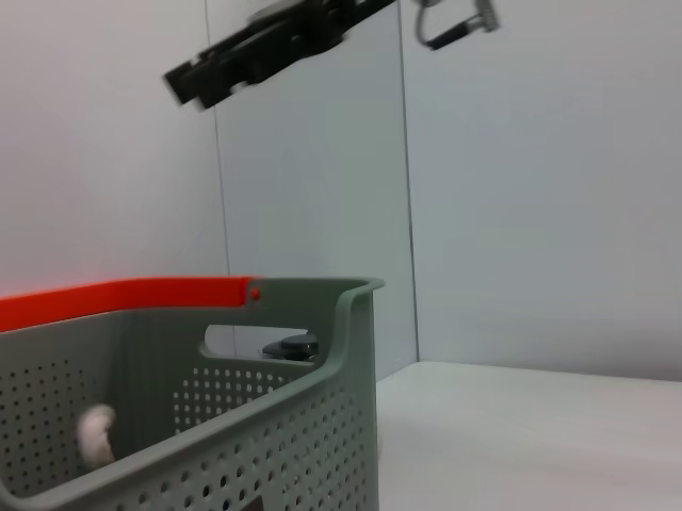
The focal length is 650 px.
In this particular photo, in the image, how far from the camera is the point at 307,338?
23.73 inches

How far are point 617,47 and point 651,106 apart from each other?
82 millimetres

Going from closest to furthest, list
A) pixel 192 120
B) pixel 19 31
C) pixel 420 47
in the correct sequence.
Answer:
pixel 19 31
pixel 192 120
pixel 420 47

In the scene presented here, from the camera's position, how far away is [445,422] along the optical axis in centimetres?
70.0

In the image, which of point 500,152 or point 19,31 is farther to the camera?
point 500,152

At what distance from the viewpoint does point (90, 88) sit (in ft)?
1.687

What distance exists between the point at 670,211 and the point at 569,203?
11.4cm

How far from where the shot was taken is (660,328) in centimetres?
80.0

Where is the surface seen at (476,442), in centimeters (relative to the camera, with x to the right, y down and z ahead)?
(14.0, 17.9, 63.9)

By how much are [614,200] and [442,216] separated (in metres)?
0.221

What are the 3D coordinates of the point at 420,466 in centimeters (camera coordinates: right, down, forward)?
(7.8, 18.8, 59.2)

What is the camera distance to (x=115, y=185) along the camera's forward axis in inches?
21.03

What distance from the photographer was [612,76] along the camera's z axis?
2.575 feet

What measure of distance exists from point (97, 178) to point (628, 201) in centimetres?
61.2

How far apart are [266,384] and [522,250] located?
1.634ft

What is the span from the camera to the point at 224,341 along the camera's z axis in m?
0.654

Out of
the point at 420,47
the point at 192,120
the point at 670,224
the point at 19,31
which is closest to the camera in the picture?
the point at 19,31

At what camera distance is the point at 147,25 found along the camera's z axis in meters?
0.557

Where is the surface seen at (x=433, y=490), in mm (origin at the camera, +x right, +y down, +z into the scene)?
(82, 192, 543)

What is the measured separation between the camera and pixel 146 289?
0.527 meters

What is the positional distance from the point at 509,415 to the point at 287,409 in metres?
0.455

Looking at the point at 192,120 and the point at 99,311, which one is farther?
the point at 192,120

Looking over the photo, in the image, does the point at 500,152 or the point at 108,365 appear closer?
the point at 108,365
